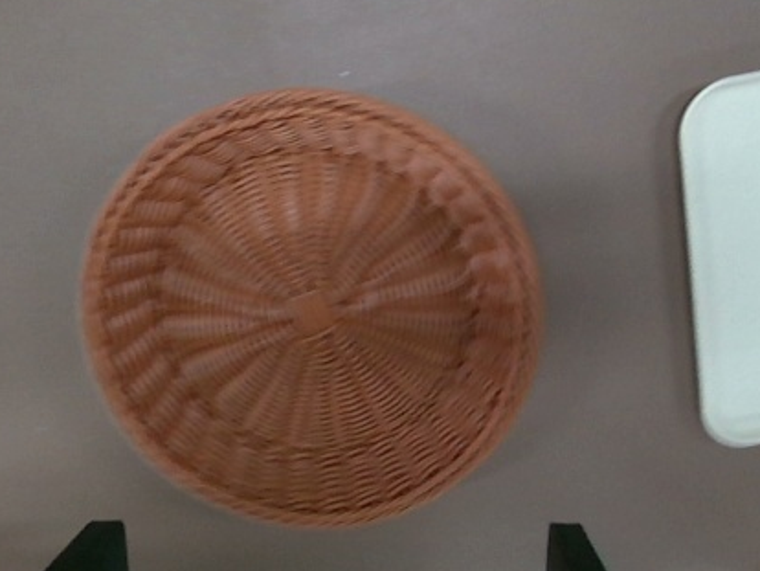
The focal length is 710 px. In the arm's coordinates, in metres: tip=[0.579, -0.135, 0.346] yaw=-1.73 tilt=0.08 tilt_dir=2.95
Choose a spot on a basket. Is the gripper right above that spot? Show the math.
Basket: at (309, 305)
Going straight down, the gripper lands at: (376, 263)
Offset right in the image ~ -0.046 m
Offset up in the image ~ -0.030 m
Image right, in the arm's axes = (cos(yaw), sin(yaw)) = (cos(-1.73), sin(-1.73)) = (-0.159, -0.987)
Image up, in the arm's axes = (-sin(yaw), cos(yaw)) = (0.987, -0.159)
Move = offset right * image right + offset up * image up = -0.046 * (-0.159, -0.987) + (-0.030) * (0.987, -0.159) = (-0.022, 0.050) m
New position = tip + move = (0.579, -0.135) + (-0.022, 0.050) = (0.557, -0.085) m
Distance to move = sqrt((-0.022)**2 + 0.050**2) = 0.055 m
Lined up (within 0.02 m)? 0.055 >= 0.02, so no
